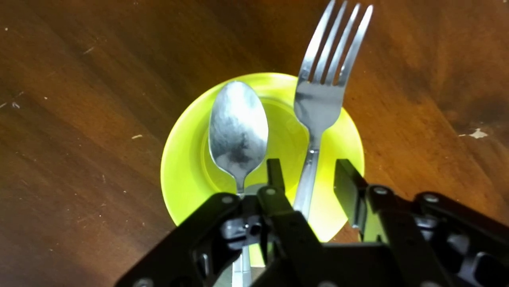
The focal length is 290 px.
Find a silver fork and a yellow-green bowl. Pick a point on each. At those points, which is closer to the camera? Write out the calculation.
Silver fork: pixel (319, 97), depth ≈ 15.8 cm
Yellow-green bowl: pixel (193, 178), depth ≈ 19.5 cm
Compare the depths: 15.8 < 19.5
Answer: silver fork
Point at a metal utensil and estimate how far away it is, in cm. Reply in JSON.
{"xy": [239, 126], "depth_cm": 16.0}
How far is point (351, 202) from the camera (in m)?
0.14
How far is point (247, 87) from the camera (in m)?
0.15
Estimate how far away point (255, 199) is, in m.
0.13
